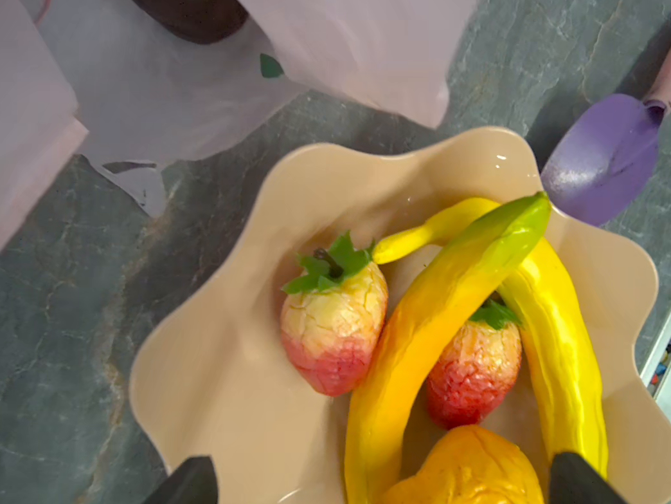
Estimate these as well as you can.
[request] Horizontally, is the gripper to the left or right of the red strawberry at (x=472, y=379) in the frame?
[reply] Left
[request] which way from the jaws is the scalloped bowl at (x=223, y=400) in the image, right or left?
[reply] Left
